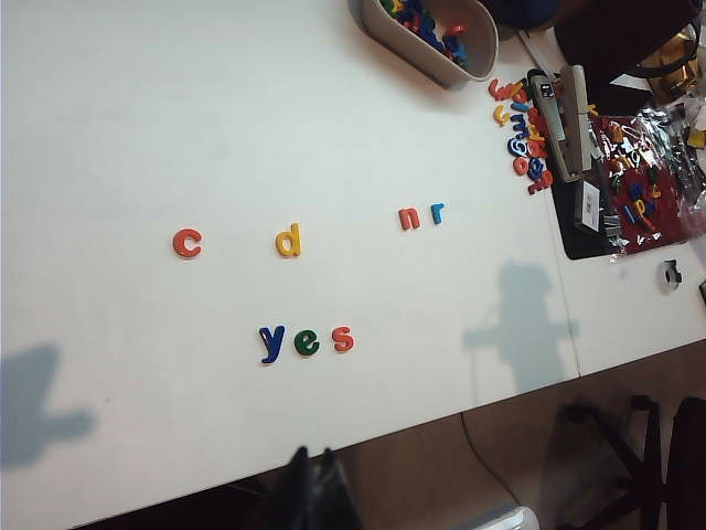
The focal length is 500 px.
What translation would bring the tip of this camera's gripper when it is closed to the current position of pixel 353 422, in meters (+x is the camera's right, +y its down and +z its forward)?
(0.001, 0.113, 0.391)

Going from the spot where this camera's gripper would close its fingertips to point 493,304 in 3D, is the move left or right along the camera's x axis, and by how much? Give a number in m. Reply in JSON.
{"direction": "right", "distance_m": 0.171}

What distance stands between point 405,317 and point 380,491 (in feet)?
3.304

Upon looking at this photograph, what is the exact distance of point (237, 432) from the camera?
42.5 centimetres

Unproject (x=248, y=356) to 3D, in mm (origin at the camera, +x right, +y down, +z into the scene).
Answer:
(-100, 79, 441)

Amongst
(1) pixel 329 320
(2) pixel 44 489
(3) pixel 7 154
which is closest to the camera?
(2) pixel 44 489

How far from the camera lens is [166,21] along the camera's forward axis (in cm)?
45.6

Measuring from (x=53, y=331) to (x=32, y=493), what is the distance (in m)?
0.111

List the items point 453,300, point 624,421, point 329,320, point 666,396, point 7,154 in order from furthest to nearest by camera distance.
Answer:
point 666,396 → point 624,421 → point 453,300 → point 329,320 → point 7,154

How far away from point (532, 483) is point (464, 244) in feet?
4.572

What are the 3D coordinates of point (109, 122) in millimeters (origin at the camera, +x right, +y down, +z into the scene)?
(-208, -119, 414)

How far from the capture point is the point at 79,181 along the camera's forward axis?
39.4cm

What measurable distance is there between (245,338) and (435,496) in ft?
4.056

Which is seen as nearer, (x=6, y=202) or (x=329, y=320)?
(x=6, y=202)

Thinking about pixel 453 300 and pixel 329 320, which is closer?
pixel 329 320

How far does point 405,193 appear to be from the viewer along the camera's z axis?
0.572m

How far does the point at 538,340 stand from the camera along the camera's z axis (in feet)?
2.129

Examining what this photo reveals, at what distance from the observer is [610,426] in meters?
1.853

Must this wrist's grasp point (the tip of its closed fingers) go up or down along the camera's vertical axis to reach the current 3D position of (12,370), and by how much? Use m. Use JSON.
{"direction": "down", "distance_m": 0.035}

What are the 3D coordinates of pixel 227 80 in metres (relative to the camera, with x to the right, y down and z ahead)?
(-0.128, -0.177, 0.478)

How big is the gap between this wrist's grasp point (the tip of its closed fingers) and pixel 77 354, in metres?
0.345

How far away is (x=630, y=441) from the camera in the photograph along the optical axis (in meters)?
2.017

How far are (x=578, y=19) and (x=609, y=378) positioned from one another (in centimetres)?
163.4

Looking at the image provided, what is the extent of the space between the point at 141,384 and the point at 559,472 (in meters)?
1.748

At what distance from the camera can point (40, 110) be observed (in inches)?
15.29

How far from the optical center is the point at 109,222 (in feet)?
1.314
